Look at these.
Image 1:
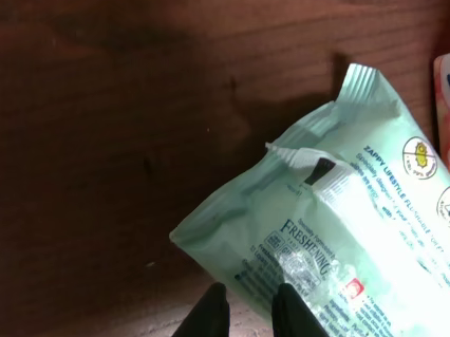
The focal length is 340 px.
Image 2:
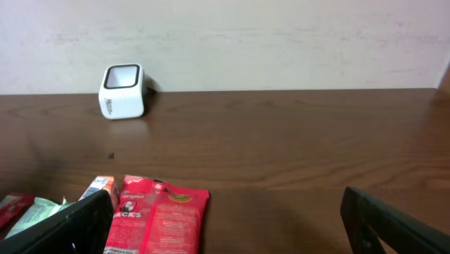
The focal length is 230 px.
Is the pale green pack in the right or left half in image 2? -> left
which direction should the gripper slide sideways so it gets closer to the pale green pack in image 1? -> right
